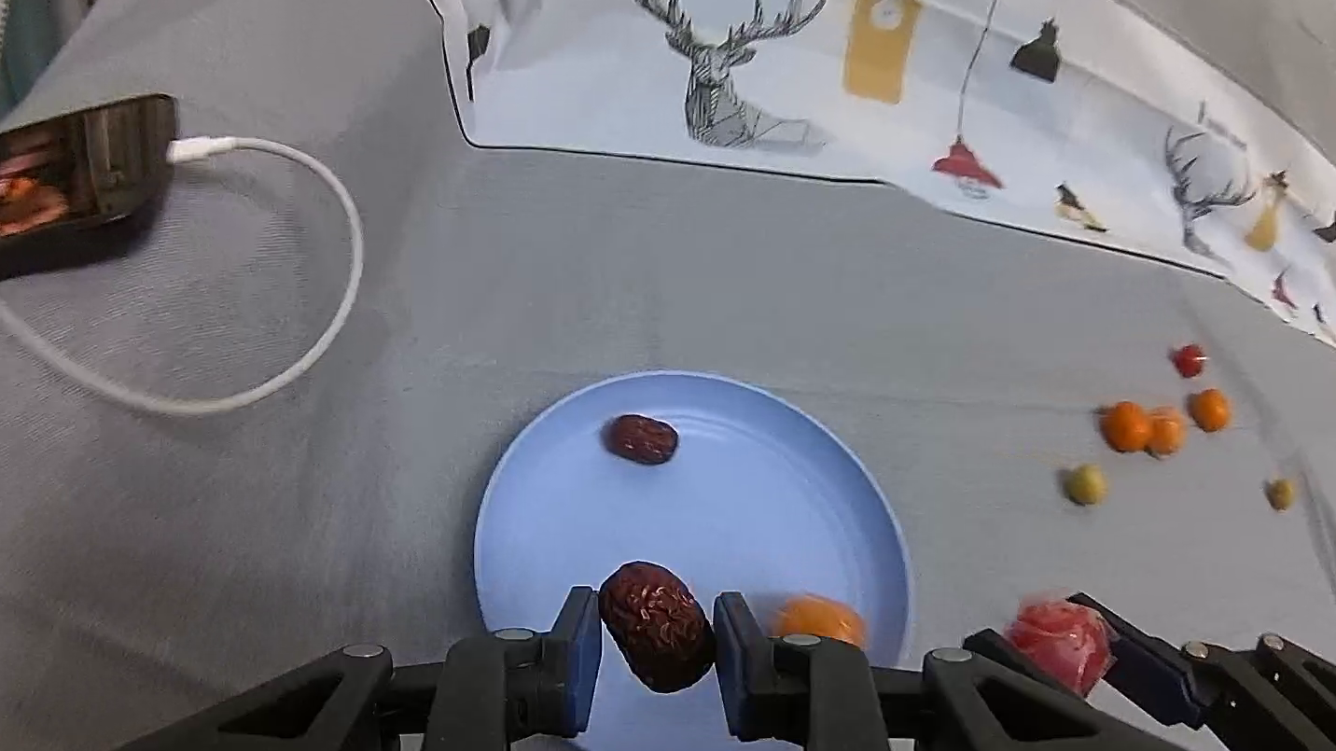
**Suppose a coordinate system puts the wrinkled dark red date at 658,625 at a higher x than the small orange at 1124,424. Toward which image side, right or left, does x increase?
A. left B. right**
A

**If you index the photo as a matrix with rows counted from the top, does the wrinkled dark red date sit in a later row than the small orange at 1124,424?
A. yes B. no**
A

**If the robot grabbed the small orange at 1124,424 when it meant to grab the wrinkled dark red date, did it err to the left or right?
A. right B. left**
A

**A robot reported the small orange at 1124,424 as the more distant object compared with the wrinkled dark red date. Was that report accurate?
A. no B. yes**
B

